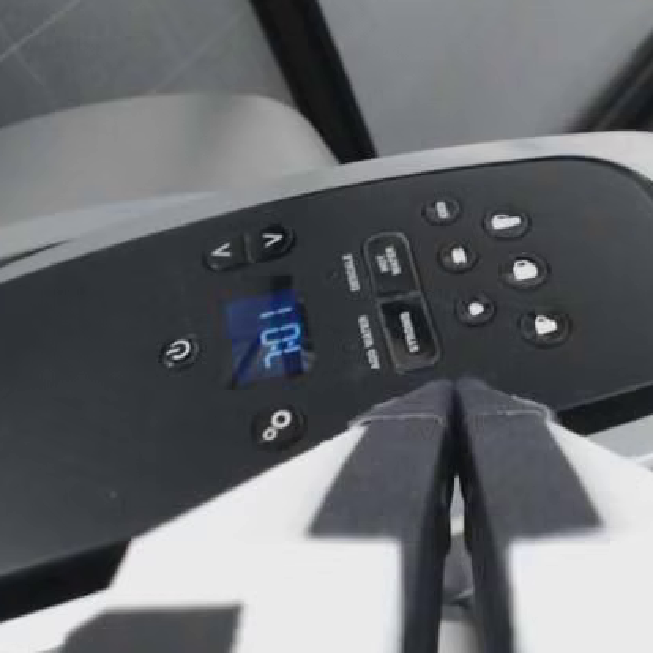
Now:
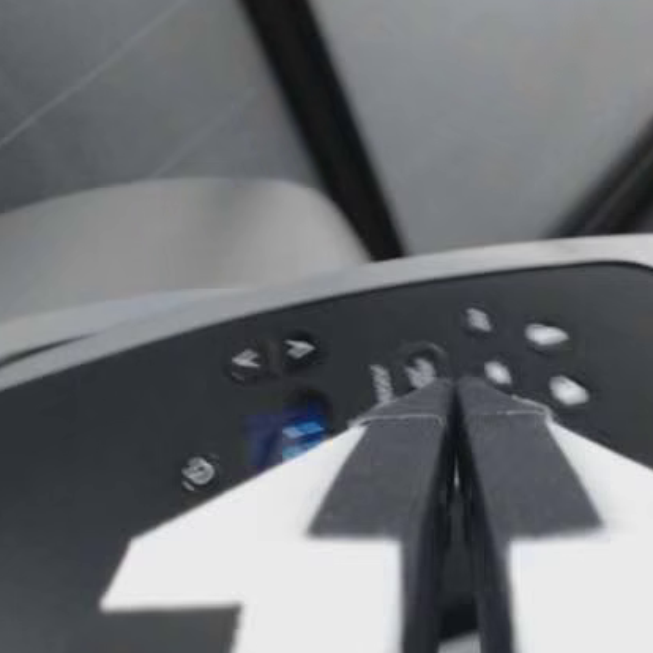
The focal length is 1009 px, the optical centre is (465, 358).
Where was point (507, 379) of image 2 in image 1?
[467, 261]
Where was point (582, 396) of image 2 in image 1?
[539, 276]
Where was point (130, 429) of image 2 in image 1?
[116, 317]
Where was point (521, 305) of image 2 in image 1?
[481, 195]
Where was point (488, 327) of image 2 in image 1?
[449, 216]
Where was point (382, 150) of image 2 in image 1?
[360, 80]
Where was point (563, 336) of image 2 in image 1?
[521, 222]
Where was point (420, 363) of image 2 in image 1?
[387, 250]
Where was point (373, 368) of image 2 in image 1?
[344, 257]
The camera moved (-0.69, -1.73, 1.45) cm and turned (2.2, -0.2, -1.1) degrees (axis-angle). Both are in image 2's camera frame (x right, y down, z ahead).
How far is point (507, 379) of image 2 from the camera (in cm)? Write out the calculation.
In image 1: (467, 261)
Lens distortion: small
With the camera's turn undone = (467, 261) rotated by (-2.2, 0.2, 1.1) degrees = (472, 300)
Parallax in y = 300 - 379 = -79 px
Pixels from centre = 300 - 358 = -58 px
Depth = (focal length * move down - pixels from centre * move ahead) / parallax = (1009 * (-1.73) - (-58) * 1.45) / (-79) = (-1745.57 - (-84.1)) / (-79) = -1661.47 / (-79) = 21.0 cm
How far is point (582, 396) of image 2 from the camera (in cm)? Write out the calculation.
In image 1: (539, 276)
Lens distortion: small
With the camera's turn undone = (539, 276) rotated by (-2.2, 0.2, 1.1) degrees = (544, 316)
Parallax in y = 316 - 396 = -80 px
Pixels from centre = 316 - 358 = -42 px
Depth = (focal length * move down - pixels from centre * move ahead) / parallax = (1009 * (-1.73) - (-42) * 1.45) / (-80) = (-1745.57 - (-60.9)) / (-80) = -1684.67 / (-80) = 21.1 cm
